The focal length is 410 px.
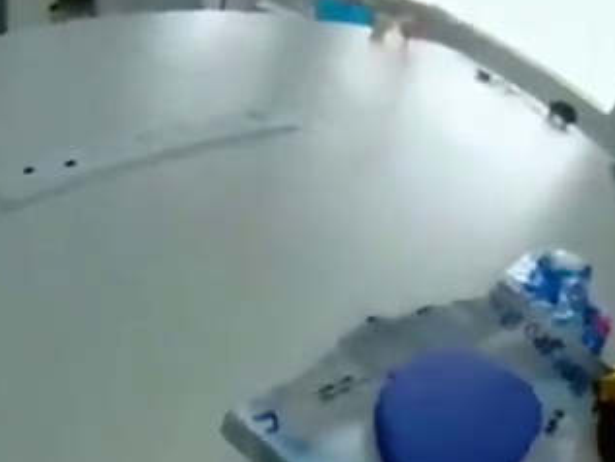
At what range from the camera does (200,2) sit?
4.395 ft

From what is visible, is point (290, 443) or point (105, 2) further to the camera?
point (105, 2)

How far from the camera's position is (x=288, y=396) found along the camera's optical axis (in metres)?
0.14

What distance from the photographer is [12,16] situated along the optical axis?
184.7 centimetres

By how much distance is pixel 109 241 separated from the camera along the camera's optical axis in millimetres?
229

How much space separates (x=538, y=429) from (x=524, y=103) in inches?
52.96

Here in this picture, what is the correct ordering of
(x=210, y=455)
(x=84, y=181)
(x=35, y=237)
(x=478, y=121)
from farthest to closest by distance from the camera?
1. (x=478, y=121)
2. (x=84, y=181)
3. (x=35, y=237)
4. (x=210, y=455)

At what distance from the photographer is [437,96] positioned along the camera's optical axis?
760mm

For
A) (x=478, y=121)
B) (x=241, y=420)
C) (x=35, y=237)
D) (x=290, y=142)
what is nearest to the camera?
(x=241, y=420)

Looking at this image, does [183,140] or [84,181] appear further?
[183,140]

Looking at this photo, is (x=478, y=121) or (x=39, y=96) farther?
(x=478, y=121)

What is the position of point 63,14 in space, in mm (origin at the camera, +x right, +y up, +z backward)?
(-2289, 2258, -3109)

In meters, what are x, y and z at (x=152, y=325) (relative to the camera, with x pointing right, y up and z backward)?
(-0.078, -0.045, -0.193)

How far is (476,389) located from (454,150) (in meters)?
0.42

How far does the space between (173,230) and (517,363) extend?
220 millimetres

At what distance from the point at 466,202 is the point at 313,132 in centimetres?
17.3

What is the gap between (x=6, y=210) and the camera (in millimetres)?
225

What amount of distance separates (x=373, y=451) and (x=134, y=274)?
6.18 inches

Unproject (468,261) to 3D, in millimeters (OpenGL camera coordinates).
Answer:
(133, -21, -324)

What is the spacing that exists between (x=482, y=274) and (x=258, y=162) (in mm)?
205

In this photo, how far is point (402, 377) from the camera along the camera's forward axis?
16.1cm

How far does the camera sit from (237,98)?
45.0 cm

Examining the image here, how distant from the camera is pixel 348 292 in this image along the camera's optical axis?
25.2cm
